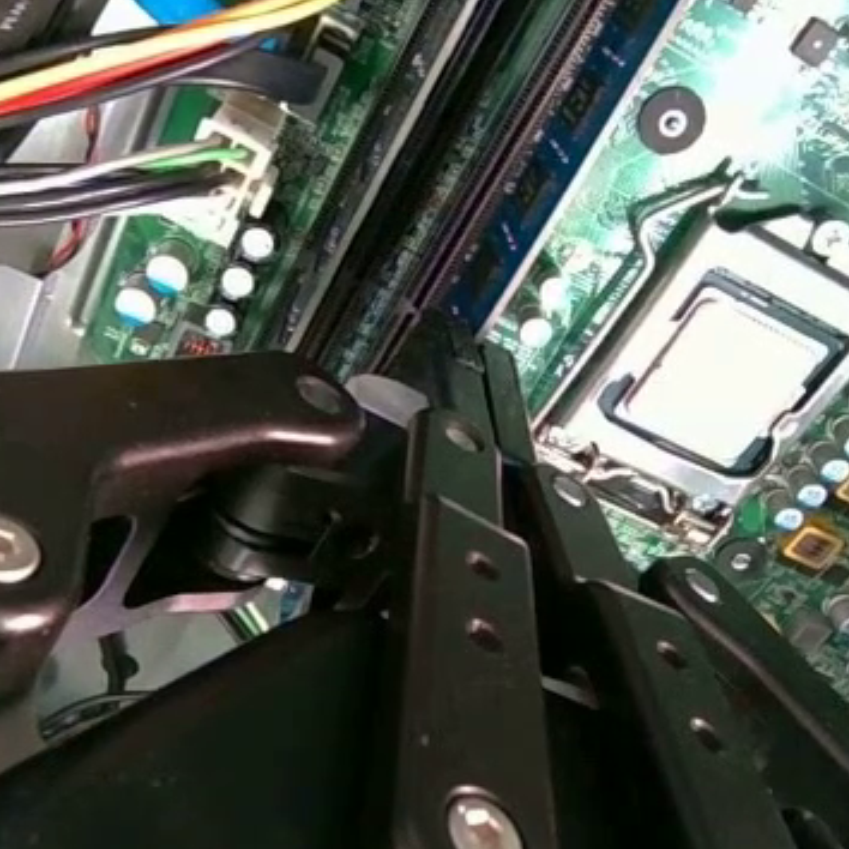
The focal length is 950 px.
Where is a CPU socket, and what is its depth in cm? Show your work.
Position in the image: (730, 375)
Edges: (640, 473), (807, 253)
Size in the image = sqrt((807 - 640)**2 + (473 - 253)**2) = 276 px
Real size ~ 5.5 cm
Depth = focal length * real size / size in the image = 950 * 5.5 / 276 = 18.9 cm
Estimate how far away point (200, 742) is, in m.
0.070
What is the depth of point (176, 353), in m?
0.190
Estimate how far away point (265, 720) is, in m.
0.075
